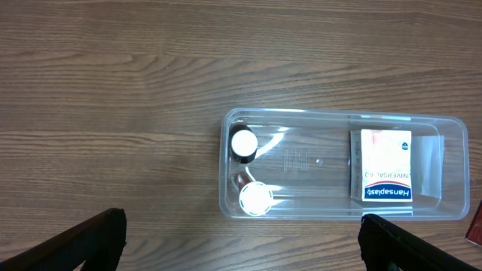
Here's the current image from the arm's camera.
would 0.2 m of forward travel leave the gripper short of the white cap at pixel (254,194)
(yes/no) No
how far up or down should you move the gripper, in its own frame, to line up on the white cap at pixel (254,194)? 0.086 m down
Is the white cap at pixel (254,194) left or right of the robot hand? Right
